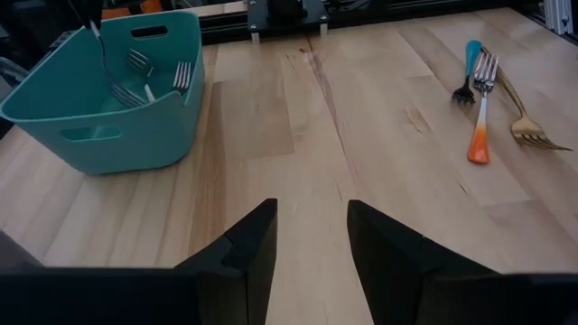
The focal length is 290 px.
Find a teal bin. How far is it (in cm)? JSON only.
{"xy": [118, 117], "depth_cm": 21.5}
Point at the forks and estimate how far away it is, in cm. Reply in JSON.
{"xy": [484, 99], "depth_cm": 31.1}
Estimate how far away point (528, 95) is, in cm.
31.6
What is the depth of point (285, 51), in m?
0.429
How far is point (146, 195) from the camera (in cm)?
26.4
